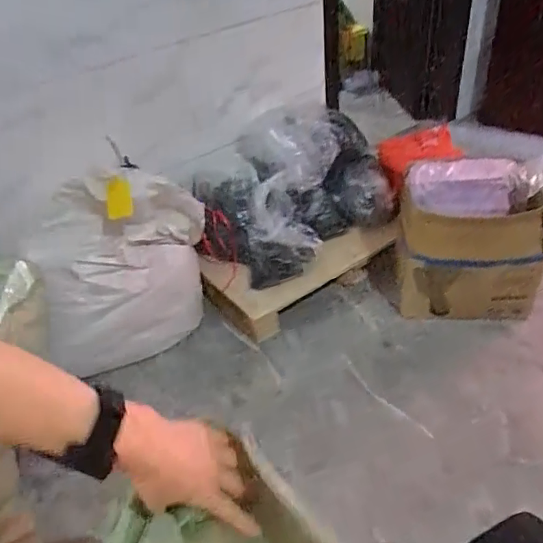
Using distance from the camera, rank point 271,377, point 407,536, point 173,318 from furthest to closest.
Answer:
point 173,318 → point 271,377 → point 407,536

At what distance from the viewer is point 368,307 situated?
1756mm

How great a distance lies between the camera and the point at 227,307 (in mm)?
1697

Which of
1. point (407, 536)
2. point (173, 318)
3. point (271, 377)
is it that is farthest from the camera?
point (173, 318)

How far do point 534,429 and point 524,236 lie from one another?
52.2 cm

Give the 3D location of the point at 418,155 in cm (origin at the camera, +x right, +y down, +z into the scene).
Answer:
(50.2, -39.6, 177.5)

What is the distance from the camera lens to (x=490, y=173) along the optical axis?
4.947 feet

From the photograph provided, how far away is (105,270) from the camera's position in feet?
4.99

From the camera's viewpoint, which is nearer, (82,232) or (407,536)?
(407,536)

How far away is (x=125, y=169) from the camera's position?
55.37 inches

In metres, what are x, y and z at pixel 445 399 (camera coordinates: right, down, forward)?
(0.492, 0.363, 1.472)

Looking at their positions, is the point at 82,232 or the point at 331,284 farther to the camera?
the point at 331,284

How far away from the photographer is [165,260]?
5.282 feet

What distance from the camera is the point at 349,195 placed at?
1875 millimetres

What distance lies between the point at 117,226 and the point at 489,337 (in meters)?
1.17

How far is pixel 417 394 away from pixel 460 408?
0.397ft

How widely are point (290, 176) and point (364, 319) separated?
0.54 metres

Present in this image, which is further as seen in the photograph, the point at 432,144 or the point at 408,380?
the point at 432,144

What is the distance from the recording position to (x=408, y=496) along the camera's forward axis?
51.88 inches

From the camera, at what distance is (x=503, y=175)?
150.1cm

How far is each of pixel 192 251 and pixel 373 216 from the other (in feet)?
2.23

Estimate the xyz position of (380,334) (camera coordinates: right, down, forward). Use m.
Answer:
(0.351, 0.204, 1.677)

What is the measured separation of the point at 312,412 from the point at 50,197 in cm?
95.9
